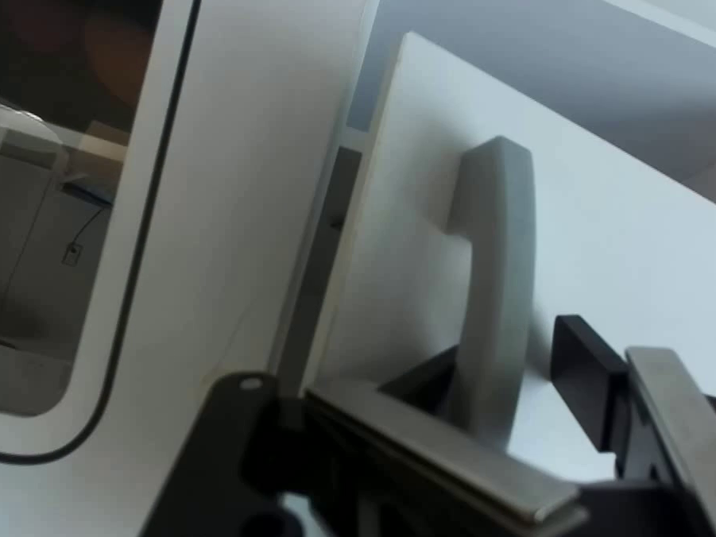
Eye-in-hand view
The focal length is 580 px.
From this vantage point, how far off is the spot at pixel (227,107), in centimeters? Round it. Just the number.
20
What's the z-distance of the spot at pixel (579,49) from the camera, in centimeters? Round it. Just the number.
30
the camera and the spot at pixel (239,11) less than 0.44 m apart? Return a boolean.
true
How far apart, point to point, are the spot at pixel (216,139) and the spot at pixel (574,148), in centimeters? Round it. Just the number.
12
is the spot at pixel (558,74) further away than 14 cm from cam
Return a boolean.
true
